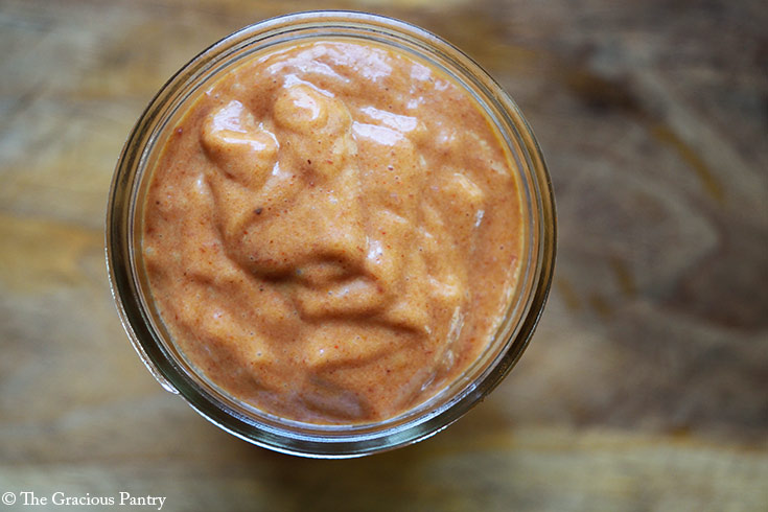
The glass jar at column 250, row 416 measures 8.7 centimeters across.
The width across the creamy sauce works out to 7.1 centimeters.
